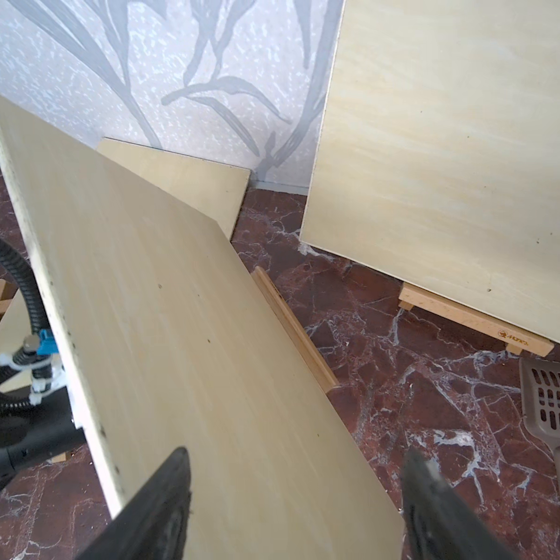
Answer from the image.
What translation, sideways and vertical only, points the jaws at the board at (532, 173)? I need it in m. Round it.

0.24 metres right / 0.04 metres up

Along the approach direction, how far is the board at (532, 173) past the fingertips? I need it in m. Round it.

0.28 metres

